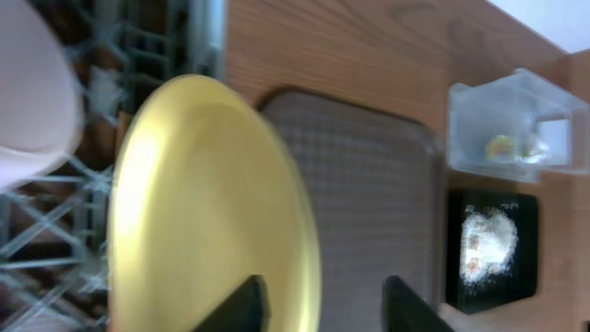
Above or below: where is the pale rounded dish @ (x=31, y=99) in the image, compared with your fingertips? The pale rounded dish @ (x=31, y=99) appears above the fingertips in the image.
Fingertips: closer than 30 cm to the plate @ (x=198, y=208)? yes
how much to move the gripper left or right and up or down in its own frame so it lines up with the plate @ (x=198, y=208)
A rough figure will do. Move 0.08 m to the left and 0.03 m down.
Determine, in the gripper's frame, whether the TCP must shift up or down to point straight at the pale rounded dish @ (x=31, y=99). The gripper should go up.
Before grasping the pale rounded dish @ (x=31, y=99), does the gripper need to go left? yes
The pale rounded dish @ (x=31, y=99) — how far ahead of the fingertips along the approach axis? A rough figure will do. Looks like 0.08 m.
